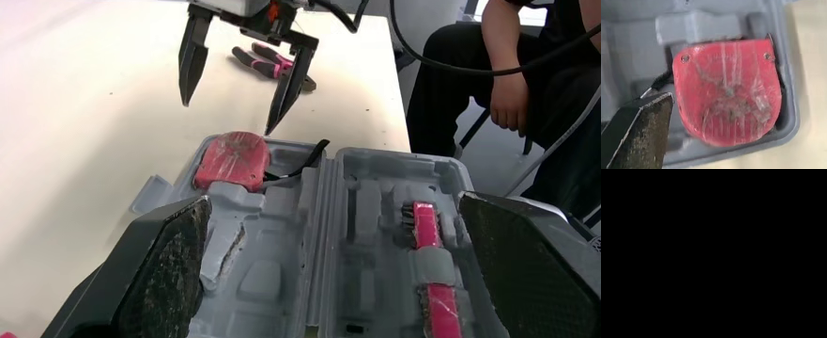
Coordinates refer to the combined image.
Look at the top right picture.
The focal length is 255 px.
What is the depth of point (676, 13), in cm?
15.3
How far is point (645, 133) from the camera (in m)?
0.07
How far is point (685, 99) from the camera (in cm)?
13.5
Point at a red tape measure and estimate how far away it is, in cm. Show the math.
Location: (726, 98)
Endpoints: (720, 41), (736, 145)
Apparent size = √((736 - 720)² + (145 - 41)²) = 105 px
Actual size ≈ 5.8 cm
Distance = focal length · actual size / apparent size = 255 · 5.8 / 105 = 14.1 cm
